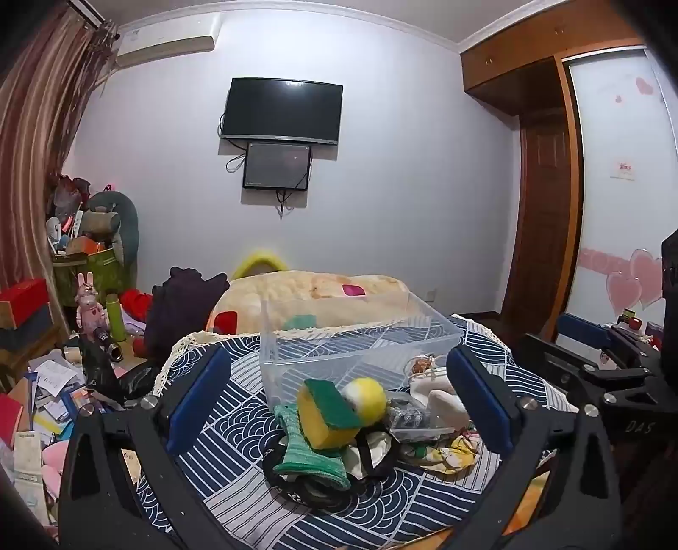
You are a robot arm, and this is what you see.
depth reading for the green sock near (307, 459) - 0.16 meters
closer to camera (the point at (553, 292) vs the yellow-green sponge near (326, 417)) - The yellow-green sponge near (326, 417)
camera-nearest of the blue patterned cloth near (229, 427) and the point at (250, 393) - The blue patterned cloth near (229, 427)
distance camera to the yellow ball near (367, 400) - 0.21 meters
